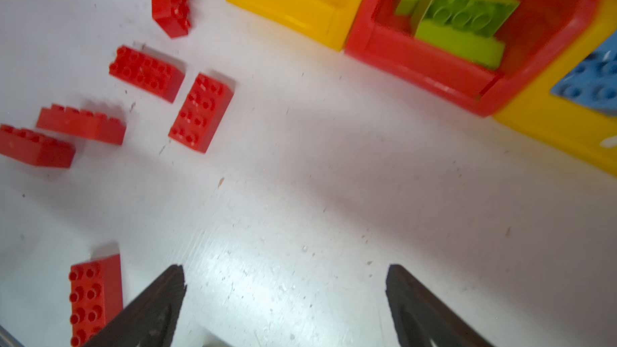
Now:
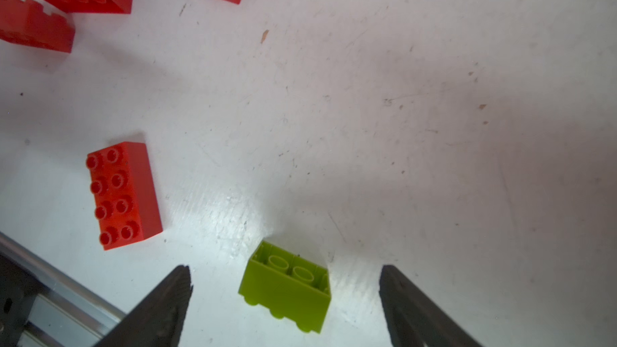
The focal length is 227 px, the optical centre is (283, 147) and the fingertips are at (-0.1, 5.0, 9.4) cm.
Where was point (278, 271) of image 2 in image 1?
out of view
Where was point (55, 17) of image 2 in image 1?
[61, 145]
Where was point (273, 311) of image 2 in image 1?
out of view
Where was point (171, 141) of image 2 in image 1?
[140, 254]
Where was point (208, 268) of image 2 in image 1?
out of view
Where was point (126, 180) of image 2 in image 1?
[99, 291]
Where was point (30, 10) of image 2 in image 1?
[42, 147]
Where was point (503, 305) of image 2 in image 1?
out of view
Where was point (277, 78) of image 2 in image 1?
[226, 217]
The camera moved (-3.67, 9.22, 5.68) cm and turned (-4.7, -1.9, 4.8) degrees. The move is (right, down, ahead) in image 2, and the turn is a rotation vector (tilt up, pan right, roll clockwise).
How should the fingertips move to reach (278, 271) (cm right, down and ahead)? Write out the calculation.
Same point in image 1: out of view, so can't triangulate
Estimated depth ≈ 12.7 cm
Right of the camera ≈ -0.3 cm
Down from the camera ≈ 6.5 cm
Offset = (right, down, depth) − fingertips = (-0.3, 6.5, 12.7) − (-0.1, 5.0, 9.4) = (-0.2, 1.5, 3.3) cm
Between the fingers? no
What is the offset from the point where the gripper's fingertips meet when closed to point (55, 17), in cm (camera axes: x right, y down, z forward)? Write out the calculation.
Same point in image 1: (61, 145)
Lens distortion: small
Corrected for the turn = (61, 145) rotated by (4.7, 1.9, -4.8) degrees = (75, 144)
Parallax in y = 144 − 17 = 127 px
Pixels from centre = 144 − 147 = -3 px
Depth = (focal length × move down − pixels from centre × move ahead) ÷ parallax = (227 × 9.22 − (-3) × 5.68) ÷ 127 = (2092.94 − (-17.04)) ÷ 127 = 2109.98 ÷ 127 = 16.6 cm
Right of the camera ≈ -16.7 cm
Down from the camera ≈ -9.0 cm
Offset = (right, down, depth) − fingertips = (-16.7, -9.0, 16.6) − (-0.1, 5.0, 9.4) = (-16.6, -14.0, 7.2) cm
Between the fingers? no
